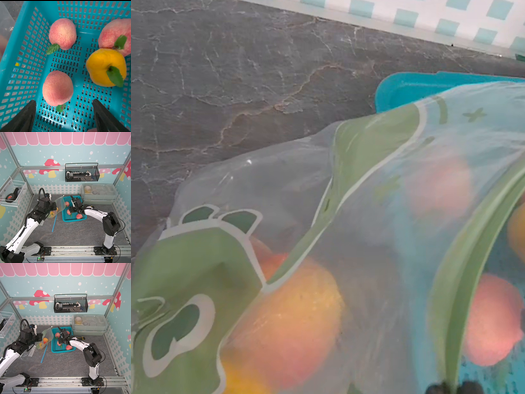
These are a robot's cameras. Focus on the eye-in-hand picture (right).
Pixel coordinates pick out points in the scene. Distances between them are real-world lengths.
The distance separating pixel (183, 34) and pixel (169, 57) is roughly 3.0 cm.
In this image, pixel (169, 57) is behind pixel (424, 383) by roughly 36.5 cm.
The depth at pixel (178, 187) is 41.9 cm.
